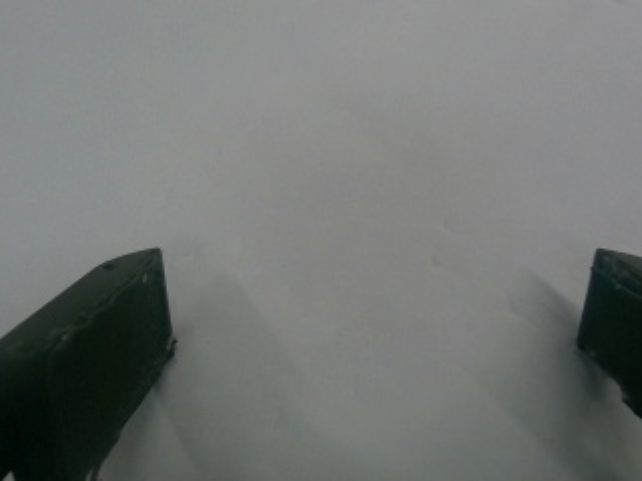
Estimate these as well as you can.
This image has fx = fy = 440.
Q1. Please tell me the depth of pixel (374, 397) as seen from the camera. In centimetres, please.
A1. 9.4

Q2. Quick one: depth of pixel (492, 251) in centimetres?
A2. 10.9

Q3. distance from camera to pixel (245, 79) in centimetres?
A3. 13.9

